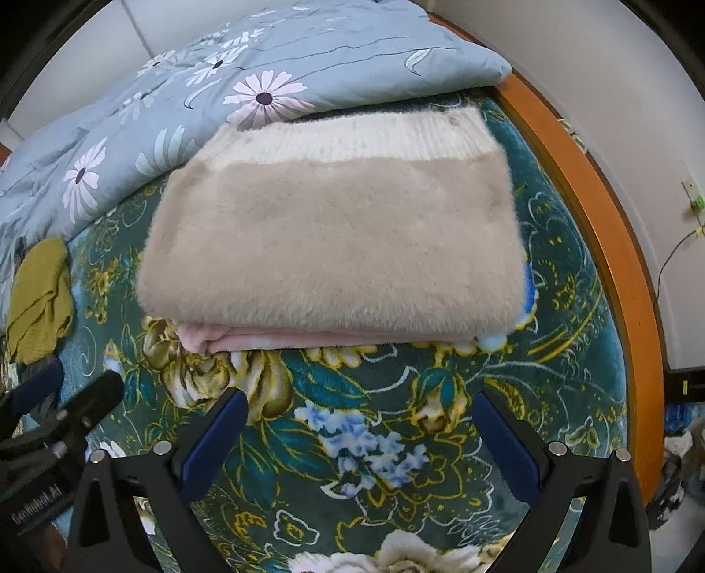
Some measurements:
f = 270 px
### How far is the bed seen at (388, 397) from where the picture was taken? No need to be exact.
24 cm.

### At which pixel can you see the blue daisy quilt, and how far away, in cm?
(212, 102), 27 cm

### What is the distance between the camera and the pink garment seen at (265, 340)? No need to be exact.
24 cm.

